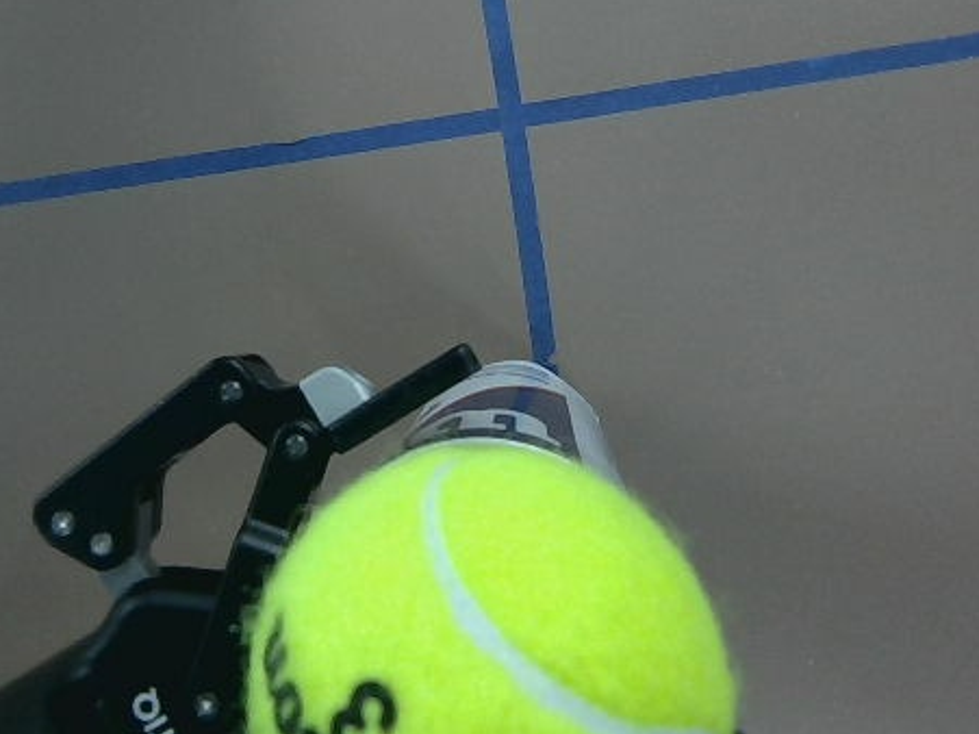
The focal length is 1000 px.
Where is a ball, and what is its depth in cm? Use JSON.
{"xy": [482, 598], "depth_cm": 11.4}
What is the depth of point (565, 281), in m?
0.419
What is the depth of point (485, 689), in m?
0.108
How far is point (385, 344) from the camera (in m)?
0.426
